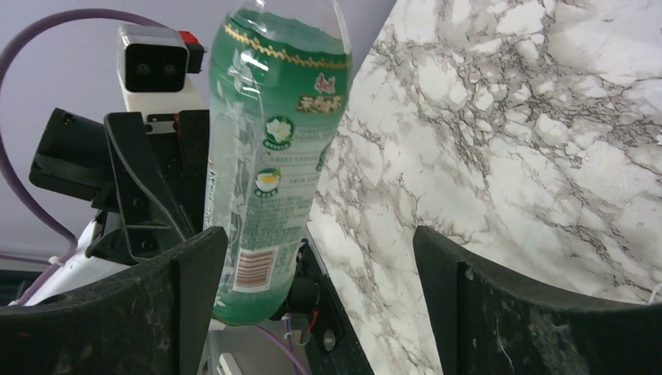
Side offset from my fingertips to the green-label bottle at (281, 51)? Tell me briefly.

Around 1.1 cm to the left.

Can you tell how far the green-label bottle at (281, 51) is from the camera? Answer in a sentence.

It's roughly 12.1 cm from the lens.

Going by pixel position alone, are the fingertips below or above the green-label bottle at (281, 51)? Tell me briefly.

In the image, the fingertips are below the green-label bottle at (281, 51).

